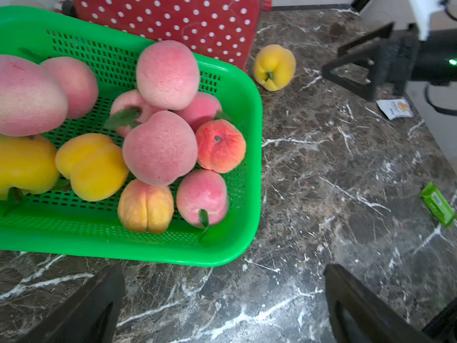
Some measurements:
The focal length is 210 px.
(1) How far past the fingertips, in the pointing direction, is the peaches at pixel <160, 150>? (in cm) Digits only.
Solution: 13.2
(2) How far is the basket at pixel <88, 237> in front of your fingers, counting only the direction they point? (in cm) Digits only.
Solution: 9.5
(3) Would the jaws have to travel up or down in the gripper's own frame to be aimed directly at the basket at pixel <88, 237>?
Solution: down
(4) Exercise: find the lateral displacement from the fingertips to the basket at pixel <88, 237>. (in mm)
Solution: 139 to the left
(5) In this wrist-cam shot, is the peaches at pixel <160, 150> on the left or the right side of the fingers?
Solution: left
